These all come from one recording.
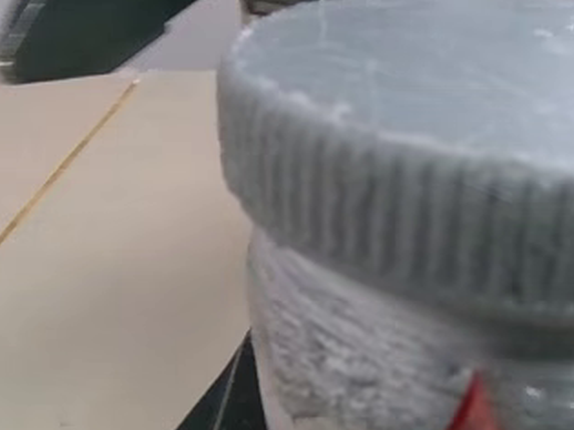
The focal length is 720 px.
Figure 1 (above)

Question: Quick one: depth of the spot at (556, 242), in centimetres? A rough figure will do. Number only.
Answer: 5

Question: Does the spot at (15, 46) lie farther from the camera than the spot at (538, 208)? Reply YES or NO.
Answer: YES

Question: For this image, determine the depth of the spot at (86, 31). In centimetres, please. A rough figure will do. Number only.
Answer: 15

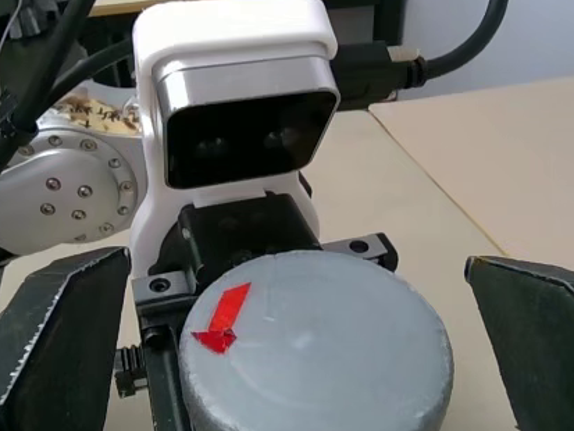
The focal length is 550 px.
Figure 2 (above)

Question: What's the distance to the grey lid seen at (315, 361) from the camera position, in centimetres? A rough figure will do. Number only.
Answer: 9

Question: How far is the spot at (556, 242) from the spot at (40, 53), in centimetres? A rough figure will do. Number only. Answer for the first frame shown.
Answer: 12

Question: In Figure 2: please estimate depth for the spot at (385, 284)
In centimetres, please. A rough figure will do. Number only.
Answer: 10

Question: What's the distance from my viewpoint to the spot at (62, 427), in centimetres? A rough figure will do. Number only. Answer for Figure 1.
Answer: 28

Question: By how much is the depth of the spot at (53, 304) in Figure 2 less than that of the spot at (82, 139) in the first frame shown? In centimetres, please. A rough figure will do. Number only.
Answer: 45

